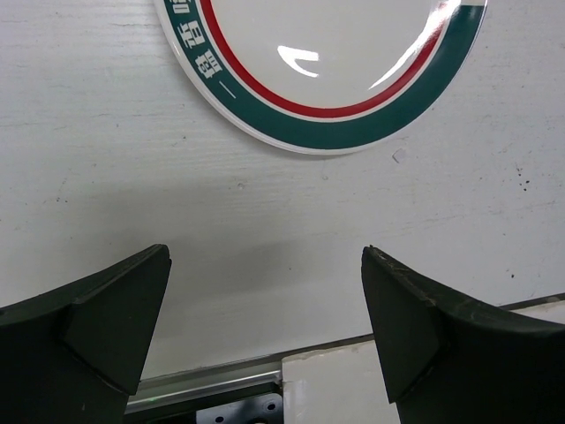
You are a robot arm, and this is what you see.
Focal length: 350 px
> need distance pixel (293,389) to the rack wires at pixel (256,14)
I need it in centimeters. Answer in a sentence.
I can't see the rack wires here.
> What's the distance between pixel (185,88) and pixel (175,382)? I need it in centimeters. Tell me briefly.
About 20.0 centimeters apart.
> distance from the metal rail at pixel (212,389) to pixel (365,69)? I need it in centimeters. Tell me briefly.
24.5 centimeters
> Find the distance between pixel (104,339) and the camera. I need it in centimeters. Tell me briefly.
Around 9.6 centimeters.
